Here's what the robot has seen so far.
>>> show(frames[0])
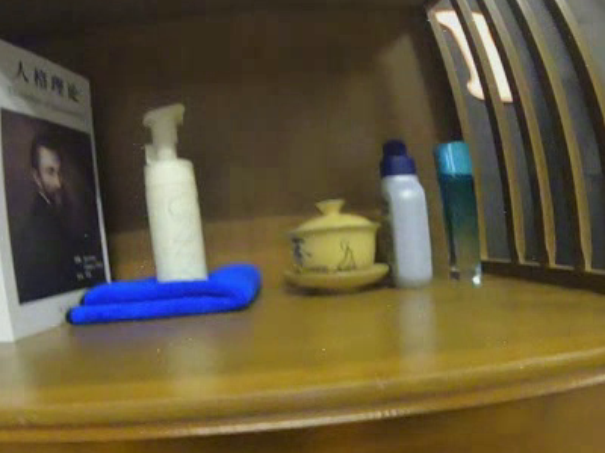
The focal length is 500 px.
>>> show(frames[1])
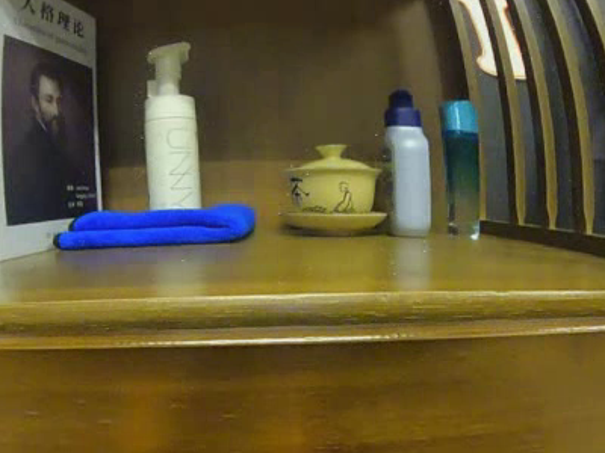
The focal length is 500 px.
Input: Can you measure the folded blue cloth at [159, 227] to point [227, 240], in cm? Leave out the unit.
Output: 5.0
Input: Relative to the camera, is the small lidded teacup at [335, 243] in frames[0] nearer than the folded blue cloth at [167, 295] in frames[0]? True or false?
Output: False
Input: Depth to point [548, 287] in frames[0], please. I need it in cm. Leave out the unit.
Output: 36.1
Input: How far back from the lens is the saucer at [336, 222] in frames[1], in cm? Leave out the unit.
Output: 38.7
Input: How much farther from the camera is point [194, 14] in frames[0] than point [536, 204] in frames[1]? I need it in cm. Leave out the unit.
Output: 11.3
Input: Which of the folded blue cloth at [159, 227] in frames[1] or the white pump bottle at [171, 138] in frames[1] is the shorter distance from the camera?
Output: folded blue cloth
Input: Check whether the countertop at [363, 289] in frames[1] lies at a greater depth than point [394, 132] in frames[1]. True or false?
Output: False
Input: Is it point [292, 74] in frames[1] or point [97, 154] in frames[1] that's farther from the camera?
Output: point [292, 74] in frames[1]
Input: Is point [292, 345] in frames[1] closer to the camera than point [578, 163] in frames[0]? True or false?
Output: True
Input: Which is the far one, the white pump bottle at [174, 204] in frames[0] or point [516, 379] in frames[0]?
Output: white pump bottle at [174, 204] in frames[0]
